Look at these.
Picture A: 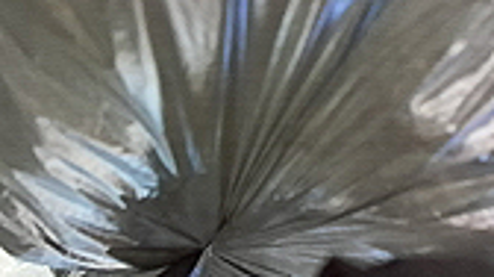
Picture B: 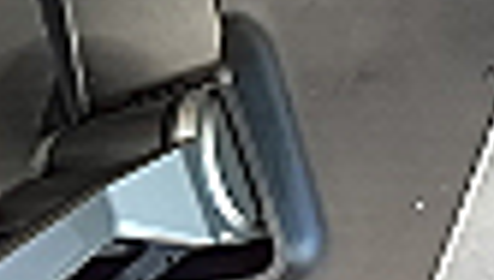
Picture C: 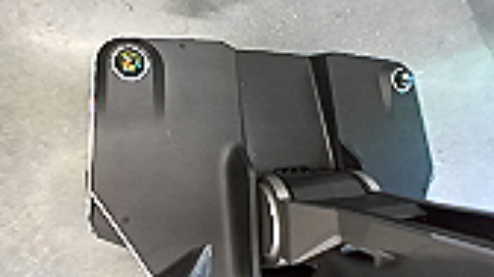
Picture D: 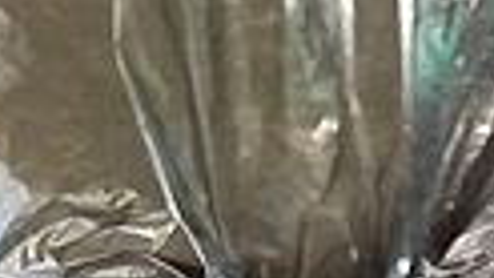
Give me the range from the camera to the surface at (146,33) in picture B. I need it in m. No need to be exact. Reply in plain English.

I'd say 0.52 metres.

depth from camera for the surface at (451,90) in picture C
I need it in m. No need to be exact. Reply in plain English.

The camera is 1.07 metres from the surface at (451,90) in picture C.

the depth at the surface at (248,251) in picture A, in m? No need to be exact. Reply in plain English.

About 0.15 metres.

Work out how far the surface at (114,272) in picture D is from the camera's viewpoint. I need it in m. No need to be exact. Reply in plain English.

Around 0.15 metres.

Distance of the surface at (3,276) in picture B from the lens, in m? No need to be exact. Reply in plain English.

Looks like 0.25 metres.

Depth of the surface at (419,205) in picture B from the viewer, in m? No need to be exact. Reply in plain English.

Its depth is about 0.42 metres.

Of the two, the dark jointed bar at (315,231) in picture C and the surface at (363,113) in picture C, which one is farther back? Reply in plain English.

It would be the surface at (363,113) in picture C.

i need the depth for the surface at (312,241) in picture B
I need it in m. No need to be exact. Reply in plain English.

Depth: 0.44 metres.

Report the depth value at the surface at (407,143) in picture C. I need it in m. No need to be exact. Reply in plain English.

Roughly 0.57 metres.

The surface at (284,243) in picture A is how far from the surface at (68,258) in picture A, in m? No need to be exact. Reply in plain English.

Roughly 0.12 metres in a straight line.

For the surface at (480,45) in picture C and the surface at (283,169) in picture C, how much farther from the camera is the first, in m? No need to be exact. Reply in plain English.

Just about 0.66 metres.

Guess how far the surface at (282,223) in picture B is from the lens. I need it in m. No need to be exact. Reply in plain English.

I'd say 0.43 metres.

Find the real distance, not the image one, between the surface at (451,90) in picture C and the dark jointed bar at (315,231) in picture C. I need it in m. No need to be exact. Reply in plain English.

I'd say 1.10 metres.

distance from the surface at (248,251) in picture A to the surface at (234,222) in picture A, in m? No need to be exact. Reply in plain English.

Roughly 0.02 metres.

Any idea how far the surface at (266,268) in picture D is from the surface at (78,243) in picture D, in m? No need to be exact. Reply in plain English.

Roughly 0.07 metres.

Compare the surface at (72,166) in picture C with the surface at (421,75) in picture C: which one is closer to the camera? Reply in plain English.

It looks like the surface at (72,166) in picture C is nearer.

